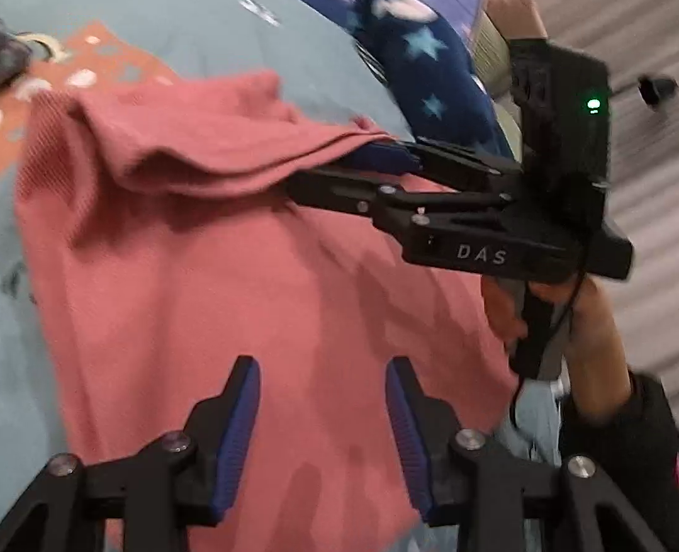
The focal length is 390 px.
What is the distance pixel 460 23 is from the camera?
105.1cm

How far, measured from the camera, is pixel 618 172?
1190 millimetres

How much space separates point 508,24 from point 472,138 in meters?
1.244

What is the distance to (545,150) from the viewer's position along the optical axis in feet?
0.511

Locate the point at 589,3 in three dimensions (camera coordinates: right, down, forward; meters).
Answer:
(1.195, -1.264, 1.179)

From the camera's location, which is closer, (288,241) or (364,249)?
(288,241)

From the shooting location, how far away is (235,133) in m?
0.167

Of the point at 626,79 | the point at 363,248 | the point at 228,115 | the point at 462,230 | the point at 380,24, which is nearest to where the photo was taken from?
the point at 462,230

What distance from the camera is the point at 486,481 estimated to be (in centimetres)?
6.3

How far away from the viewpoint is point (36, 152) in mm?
104

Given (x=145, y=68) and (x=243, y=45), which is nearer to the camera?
(x=145, y=68)

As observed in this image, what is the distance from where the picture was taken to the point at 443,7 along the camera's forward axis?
97.0 centimetres

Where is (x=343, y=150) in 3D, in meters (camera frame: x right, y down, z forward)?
(0.003, -0.069, 0.205)

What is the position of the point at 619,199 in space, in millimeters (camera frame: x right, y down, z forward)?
(1095, -291, 1196)

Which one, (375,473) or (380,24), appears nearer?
(375,473)

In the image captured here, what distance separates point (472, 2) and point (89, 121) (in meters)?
1.435

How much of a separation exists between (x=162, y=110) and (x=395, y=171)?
133 millimetres

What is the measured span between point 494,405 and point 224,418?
0.231 m

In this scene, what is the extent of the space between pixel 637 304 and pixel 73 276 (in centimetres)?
160.5

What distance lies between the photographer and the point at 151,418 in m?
0.111

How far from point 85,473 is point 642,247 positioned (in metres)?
1.626

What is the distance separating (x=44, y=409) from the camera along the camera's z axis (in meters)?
0.101

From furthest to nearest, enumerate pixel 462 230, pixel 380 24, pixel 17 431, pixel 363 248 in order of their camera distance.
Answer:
pixel 380 24, pixel 363 248, pixel 462 230, pixel 17 431
